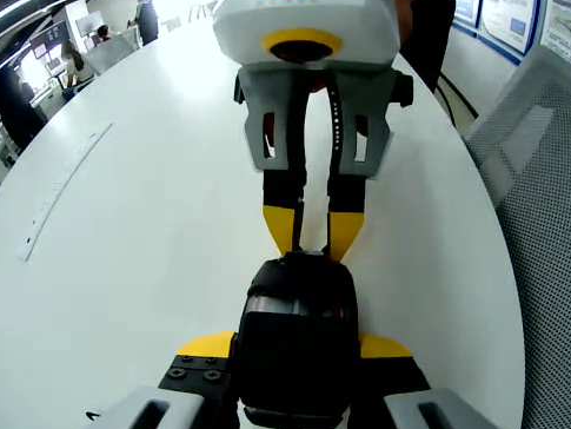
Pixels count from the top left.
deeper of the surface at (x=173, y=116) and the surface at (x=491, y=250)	surface at (x=173, y=116)
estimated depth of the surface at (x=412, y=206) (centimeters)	19.7
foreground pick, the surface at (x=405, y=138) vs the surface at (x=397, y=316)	surface at (x=397, y=316)
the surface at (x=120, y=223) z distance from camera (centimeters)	21.8
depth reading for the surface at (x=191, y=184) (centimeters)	23.7
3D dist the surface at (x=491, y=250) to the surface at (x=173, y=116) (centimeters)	43.5
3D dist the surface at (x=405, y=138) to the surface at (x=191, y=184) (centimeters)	24.1
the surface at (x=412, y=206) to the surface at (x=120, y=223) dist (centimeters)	28.4
